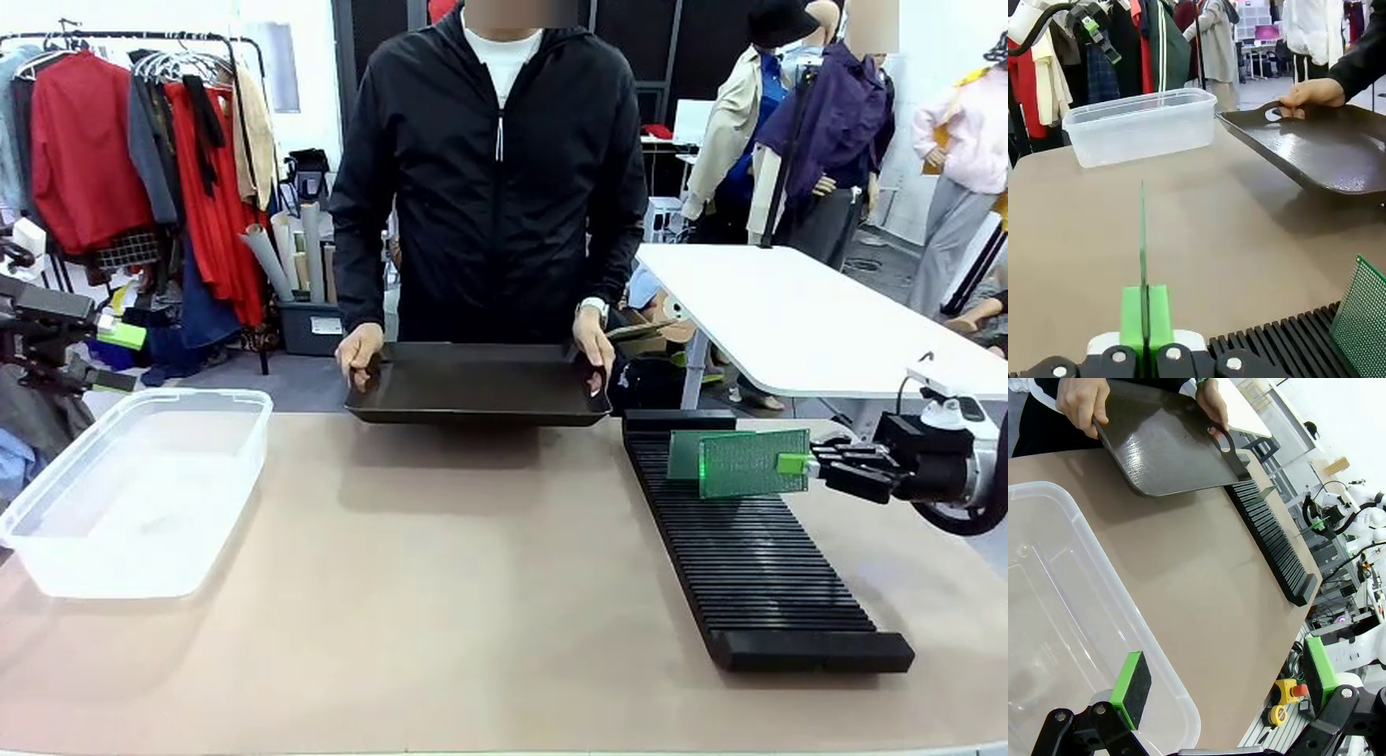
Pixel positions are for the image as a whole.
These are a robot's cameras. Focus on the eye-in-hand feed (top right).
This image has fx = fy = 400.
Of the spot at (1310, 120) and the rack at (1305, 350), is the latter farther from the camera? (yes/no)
No.
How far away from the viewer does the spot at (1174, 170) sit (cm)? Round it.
Around 74 cm.
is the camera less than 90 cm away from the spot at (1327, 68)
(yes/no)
No.
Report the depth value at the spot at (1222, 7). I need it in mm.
Around 2973 mm.
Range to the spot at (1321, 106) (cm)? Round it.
Around 74 cm.
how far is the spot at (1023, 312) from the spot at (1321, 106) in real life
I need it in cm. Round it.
Around 63 cm.
